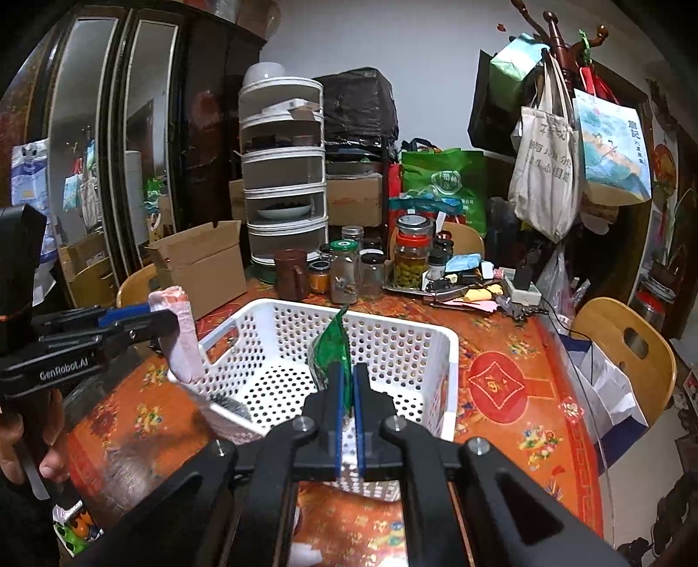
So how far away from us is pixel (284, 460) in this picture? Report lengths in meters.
Estimated at 0.06 metres.
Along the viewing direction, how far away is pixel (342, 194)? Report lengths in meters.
Somewhere near 1.04 metres.
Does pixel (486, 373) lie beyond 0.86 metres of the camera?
No
